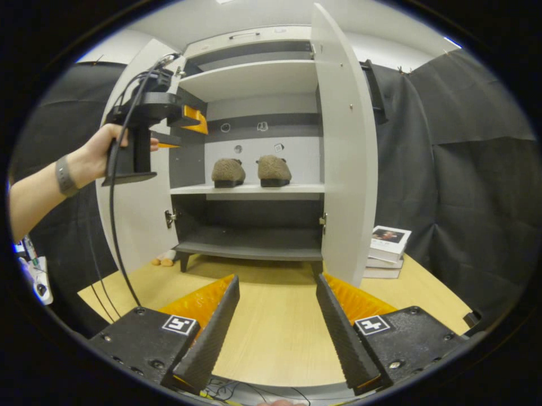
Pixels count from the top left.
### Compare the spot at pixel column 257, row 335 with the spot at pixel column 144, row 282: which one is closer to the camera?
the spot at pixel column 257, row 335

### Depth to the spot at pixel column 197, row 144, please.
around 671 mm

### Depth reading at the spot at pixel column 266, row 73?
around 461 mm

